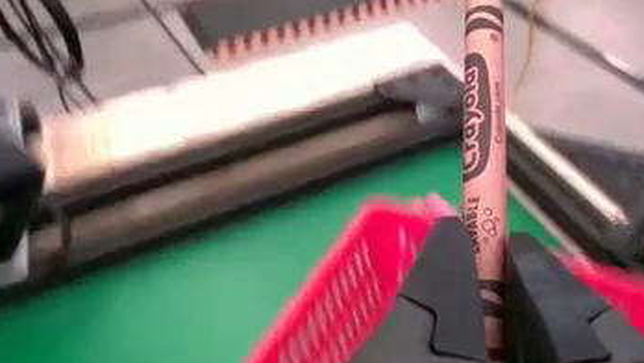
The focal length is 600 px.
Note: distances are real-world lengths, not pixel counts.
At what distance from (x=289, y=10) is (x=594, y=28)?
1.197 m

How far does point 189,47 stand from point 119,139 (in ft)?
6.146

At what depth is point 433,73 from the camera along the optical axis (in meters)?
0.454

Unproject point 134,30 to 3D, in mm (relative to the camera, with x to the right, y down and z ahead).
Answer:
(-688, -569, 2385)

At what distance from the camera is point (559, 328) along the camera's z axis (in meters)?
0.065

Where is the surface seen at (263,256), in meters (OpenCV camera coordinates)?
(-0.032, 0.044, 0.365)

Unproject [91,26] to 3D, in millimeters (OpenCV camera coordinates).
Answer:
(-858, -592, 2446)

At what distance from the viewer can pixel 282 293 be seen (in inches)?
13.54

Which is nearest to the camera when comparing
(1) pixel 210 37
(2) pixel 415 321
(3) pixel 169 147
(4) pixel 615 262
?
(2) pixel 415 321

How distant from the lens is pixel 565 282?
0.077m

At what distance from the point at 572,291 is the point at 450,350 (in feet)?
0.073

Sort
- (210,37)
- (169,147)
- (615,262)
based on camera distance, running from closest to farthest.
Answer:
(615,262), (169,147), (210,37)

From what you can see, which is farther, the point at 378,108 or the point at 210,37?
the point at 210,37

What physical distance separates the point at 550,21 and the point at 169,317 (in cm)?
221.7

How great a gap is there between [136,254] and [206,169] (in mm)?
72

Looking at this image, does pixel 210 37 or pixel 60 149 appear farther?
pixel 210 37

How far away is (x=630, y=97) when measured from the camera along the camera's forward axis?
1.787 meters

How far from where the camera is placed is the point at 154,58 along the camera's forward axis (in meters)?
2.200

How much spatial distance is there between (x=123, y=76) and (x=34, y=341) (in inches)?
74.84

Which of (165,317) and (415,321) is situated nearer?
(415,321)

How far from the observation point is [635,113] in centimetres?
171.9

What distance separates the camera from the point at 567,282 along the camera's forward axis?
3.04 inches

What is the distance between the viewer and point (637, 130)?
165.8 centimetres
